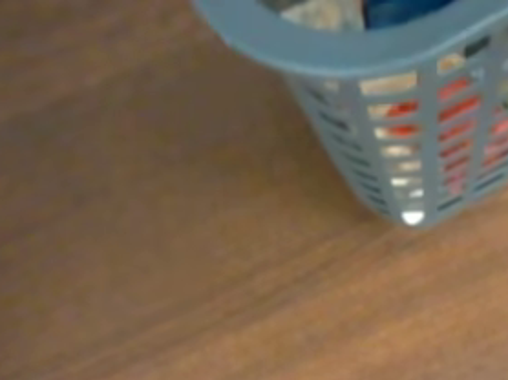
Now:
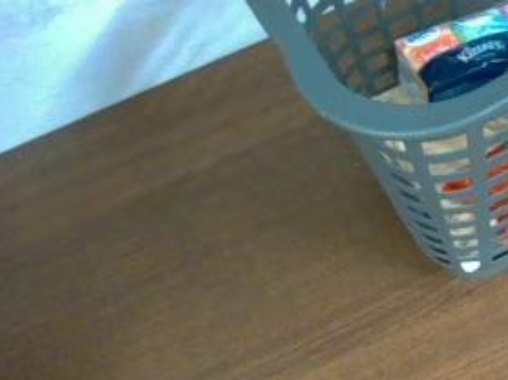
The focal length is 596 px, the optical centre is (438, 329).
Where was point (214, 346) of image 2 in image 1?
[115, 306]
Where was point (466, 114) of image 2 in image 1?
[419, 48]
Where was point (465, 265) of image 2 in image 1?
[406, 216]
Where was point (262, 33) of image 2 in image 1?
out of view
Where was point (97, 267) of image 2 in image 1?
out of view
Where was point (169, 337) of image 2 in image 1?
[58, 295]
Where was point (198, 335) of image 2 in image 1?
[94, 293]
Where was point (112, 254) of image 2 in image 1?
out of view
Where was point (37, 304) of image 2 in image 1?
out of view
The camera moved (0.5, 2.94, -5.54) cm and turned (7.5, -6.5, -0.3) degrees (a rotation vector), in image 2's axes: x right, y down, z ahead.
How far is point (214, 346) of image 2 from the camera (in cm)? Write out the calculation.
In image 1: (115, 306)
Lens distortion: small
Corrected for the turn = (115, 306) rotated by (-7.5, 6.5, 0.3) degrees = (197, 382)
Shift in y = 382 - 346 = 36 px
Pixels from centre = 382 - 329 = 53 px
Depth = (focal length * move down - pixels from centre * move ahead) / shift = (596 * 2.94 - 53 * (-5.54)) / 36 = (1752.24 - (-293.62)) / 36 = 2045.86 / 36 = 56.8 cm
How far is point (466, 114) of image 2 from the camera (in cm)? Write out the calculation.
In image 1: (419, 48)
Lens distortion: small
Corrected for the turn = (419, 48) rotated by (-7.5, 6.5, 0.3) degrees = (487, 138)
Shift in y = 138 - 114 = 24 px
Pixels from centre = 138 - 329 = -191 px
Depth = (focal length * move down - pixels from centre * move ahead) / shift = (596 * 2.94 - (-191) * (-5.54)) / 24 = (1752.24 - 1058.14) / 24 = 694.1 / 24 = 28.9 cm
